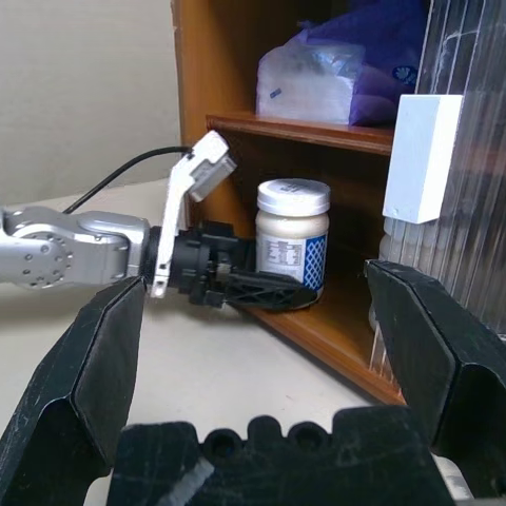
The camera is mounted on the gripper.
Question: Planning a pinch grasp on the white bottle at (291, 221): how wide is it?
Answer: It's about 5.3 cm across.

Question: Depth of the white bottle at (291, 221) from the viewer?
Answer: Depth: 30.1 cm.

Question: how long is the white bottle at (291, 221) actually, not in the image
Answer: My estimate is 7.5 cm.

